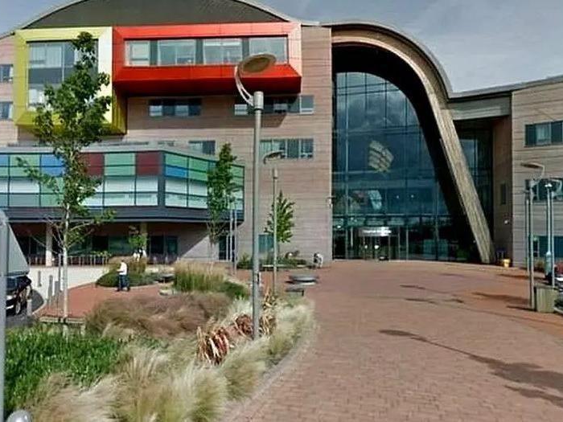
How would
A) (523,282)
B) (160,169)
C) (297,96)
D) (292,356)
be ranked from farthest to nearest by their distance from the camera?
1. (297,96)
2. (160,169)
3. (523,282)
4. (292,356)

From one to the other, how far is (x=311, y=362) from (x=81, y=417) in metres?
4.98

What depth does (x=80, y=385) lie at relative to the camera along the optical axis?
17.9 feet

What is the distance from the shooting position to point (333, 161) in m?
52.0

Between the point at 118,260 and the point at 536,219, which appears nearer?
the point at 118,260

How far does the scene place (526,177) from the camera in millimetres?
42230

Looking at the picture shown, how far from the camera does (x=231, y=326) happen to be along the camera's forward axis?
10.3 meters

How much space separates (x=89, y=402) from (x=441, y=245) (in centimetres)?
4769

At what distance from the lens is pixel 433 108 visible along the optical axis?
152ft

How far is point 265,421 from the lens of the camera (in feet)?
19.8

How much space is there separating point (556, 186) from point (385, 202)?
1095 inches

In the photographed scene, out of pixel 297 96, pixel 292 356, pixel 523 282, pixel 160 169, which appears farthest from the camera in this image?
pixel 297 96

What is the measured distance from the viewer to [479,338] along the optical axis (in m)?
12.0

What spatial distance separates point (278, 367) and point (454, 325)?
674 centimetres

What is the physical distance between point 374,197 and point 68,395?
156 ft

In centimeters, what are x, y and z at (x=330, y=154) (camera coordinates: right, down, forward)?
(393, -447, 4456)

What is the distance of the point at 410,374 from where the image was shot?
330 inches

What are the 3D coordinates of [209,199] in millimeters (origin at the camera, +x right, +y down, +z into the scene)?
(-4255, -665, 33254)

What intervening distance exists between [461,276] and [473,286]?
6098 millimetres

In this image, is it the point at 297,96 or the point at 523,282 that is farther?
the point at 297,96

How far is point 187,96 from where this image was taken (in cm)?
4572

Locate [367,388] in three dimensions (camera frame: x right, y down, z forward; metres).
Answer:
(1.16, 2.39, 7.54)
